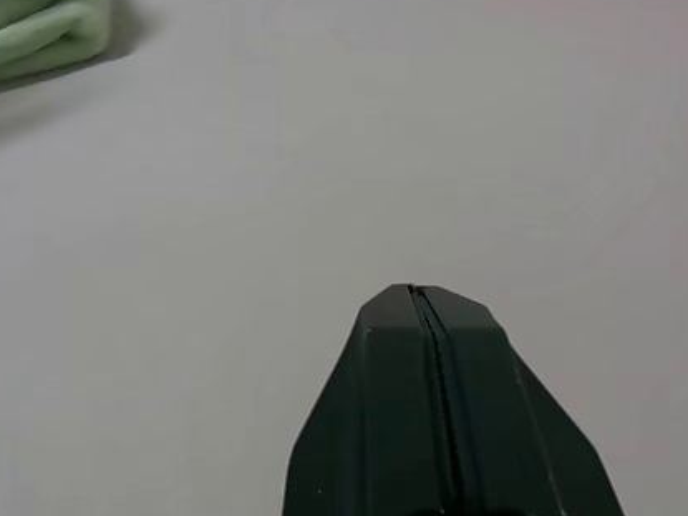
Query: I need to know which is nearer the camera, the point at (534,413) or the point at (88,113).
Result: For the point at (534,413) versus the point at (88,113), closer to the camera is the point at (534,413).
